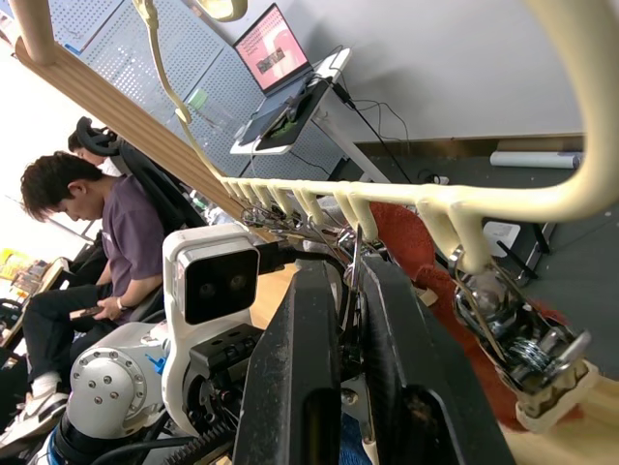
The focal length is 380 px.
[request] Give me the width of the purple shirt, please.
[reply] 196 millimeters
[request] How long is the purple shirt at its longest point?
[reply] 321 millimeters
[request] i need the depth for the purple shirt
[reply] 1135 millimeters
